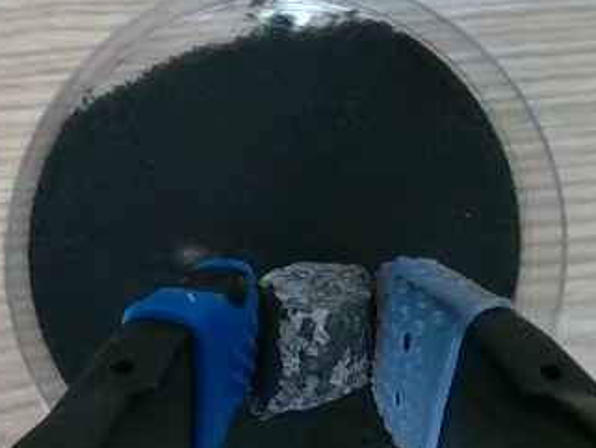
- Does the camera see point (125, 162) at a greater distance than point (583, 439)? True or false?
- True
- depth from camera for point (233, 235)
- Roughly 0.130 meters.
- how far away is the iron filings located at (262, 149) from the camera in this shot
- Maybe 0.130 meters.
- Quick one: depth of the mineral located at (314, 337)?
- Roughly 0.145 meters.
